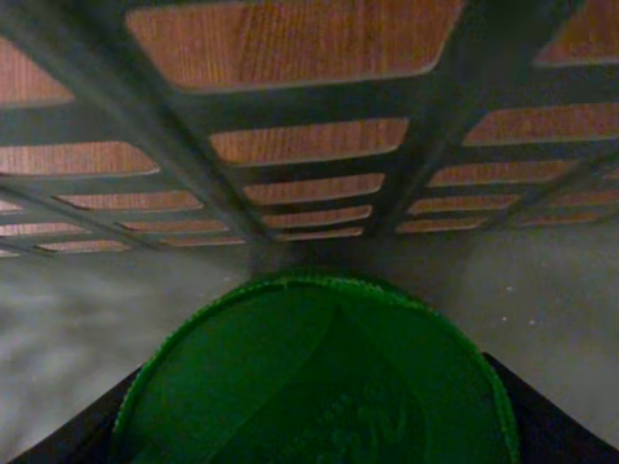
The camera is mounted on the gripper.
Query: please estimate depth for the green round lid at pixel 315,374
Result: 7.0 centimeters
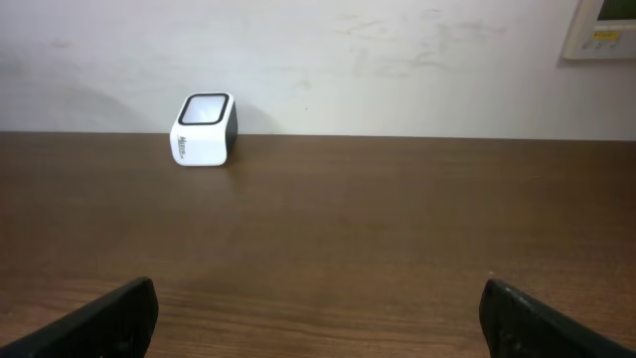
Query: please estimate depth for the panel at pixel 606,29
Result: 50.2 centimeters
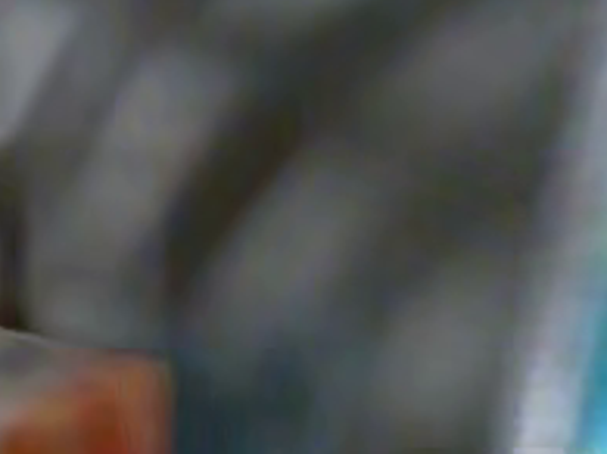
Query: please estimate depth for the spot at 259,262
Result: 10.2 centimeters
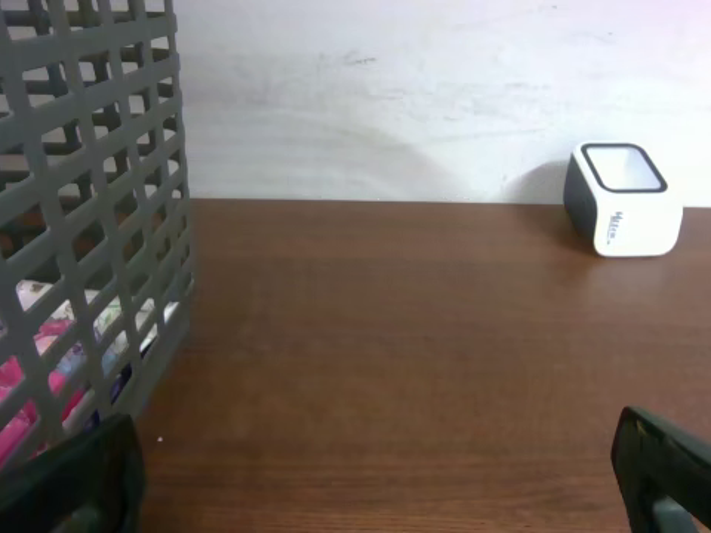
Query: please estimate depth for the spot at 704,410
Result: 31.6 centimeters
